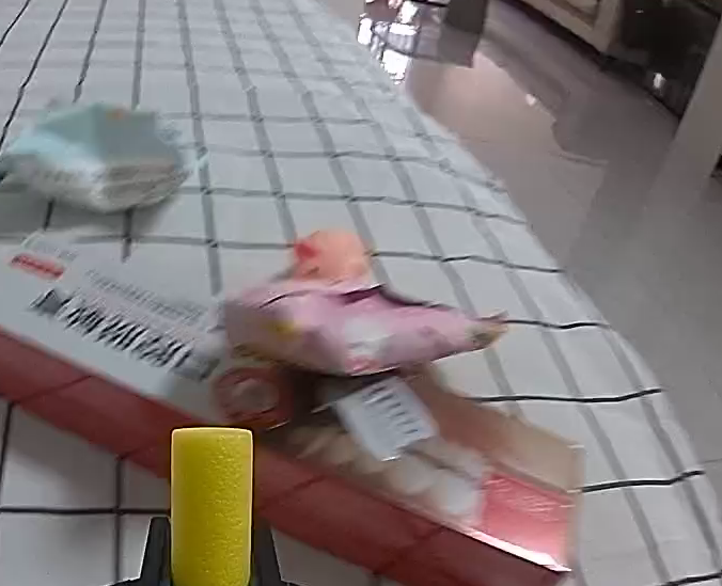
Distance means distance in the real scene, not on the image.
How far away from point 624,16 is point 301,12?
13.285 ft

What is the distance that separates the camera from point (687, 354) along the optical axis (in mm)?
1762

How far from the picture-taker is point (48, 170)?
0.26 meters

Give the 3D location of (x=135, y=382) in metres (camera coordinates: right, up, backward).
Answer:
(-0.064, -0.025, -0.177)

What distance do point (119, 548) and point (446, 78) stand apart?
306.2 centimetres

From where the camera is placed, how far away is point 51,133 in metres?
0.26

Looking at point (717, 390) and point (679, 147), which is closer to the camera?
point (717, 390)

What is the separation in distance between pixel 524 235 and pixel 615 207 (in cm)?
220.2

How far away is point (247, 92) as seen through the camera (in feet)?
1.46

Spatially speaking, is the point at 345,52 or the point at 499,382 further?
the point at 345,52

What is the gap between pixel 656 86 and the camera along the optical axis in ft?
13.25

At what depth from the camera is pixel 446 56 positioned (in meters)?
3.31

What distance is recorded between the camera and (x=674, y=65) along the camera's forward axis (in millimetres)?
3870

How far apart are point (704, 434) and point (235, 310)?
5.487 ft

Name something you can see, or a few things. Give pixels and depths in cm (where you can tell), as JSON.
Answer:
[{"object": "red carton", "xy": [263, 428]}, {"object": "pink packet", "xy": [359, 327], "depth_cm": 19.1}, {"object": "yellow foam dart", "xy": [209, 567], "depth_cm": 9.0}]

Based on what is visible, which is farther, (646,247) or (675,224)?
(675,224)

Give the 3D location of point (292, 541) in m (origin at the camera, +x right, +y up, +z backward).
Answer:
(-0.019, -0.076, -0.191)

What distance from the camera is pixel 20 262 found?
20.3 cm
